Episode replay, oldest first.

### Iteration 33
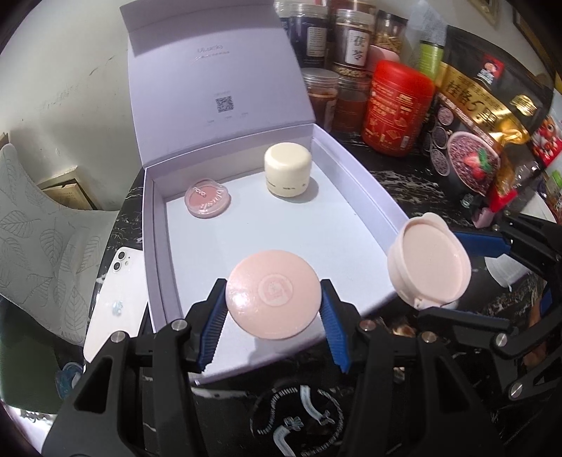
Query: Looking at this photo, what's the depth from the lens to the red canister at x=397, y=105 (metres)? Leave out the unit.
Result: 0.243
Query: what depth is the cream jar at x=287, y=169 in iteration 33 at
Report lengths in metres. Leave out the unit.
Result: 0.220
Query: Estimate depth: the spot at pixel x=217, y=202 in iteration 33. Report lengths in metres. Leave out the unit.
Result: 0.240

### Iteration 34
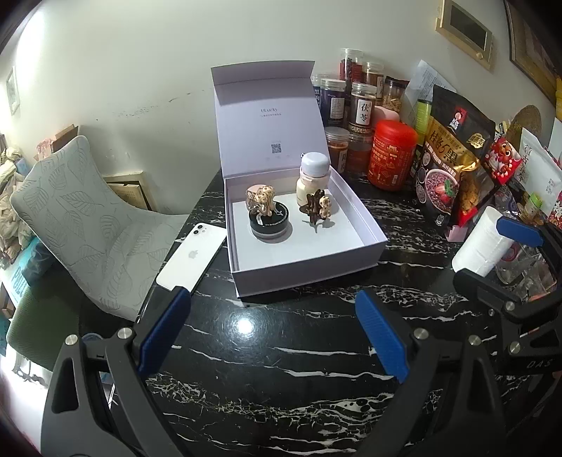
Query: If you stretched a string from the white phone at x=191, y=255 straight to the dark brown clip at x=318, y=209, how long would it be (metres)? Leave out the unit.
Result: 0.229
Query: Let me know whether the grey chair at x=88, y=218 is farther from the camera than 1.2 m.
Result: nope
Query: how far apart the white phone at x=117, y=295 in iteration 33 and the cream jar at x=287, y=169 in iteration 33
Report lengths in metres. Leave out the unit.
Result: 0.227
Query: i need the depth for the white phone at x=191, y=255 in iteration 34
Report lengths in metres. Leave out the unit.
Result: 0.339
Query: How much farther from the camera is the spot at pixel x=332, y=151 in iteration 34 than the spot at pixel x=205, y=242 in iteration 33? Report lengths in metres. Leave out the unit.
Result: 0.221
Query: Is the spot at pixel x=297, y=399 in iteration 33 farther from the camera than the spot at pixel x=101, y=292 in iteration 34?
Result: nope
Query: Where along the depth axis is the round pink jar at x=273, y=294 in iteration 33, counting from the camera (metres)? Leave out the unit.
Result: 0.105
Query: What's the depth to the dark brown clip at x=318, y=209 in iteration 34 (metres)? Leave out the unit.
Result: 0.369
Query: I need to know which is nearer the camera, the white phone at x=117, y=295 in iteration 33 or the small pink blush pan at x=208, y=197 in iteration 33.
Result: white phone
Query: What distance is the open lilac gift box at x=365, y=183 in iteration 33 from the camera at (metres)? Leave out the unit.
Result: 0.212
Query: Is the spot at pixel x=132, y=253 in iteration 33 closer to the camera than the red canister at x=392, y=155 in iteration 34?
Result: yep
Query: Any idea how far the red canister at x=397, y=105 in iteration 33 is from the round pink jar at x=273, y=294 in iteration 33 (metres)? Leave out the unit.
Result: 0.310
